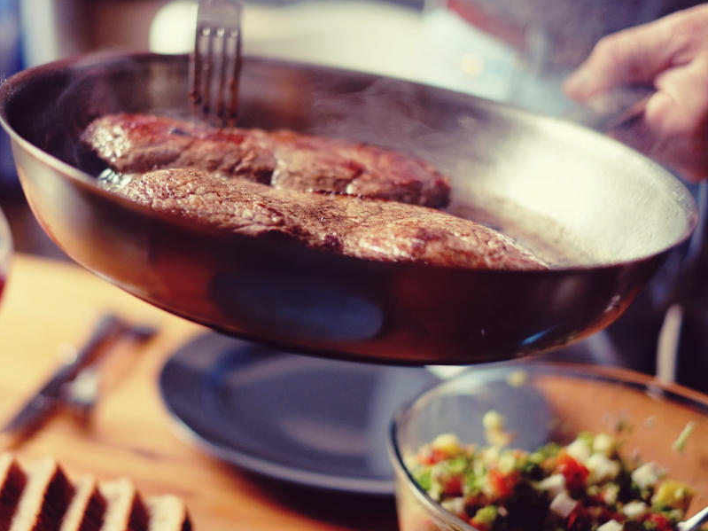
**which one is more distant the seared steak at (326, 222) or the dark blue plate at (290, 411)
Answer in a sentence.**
The dark blue plate lies farther out.

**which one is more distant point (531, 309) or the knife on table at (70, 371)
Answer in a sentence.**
The knife on table at (70, 371) lies farther out.

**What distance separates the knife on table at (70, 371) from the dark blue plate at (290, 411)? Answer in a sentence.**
It's about 14.1 cm.

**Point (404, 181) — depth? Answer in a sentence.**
Point (404, 181) sits about 58.9 cm away.

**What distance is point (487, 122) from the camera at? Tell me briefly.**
Roughly 62.6 cm.

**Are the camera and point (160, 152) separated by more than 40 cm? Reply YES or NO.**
YES

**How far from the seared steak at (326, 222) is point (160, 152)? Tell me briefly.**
Estimated: 9.6 cm.

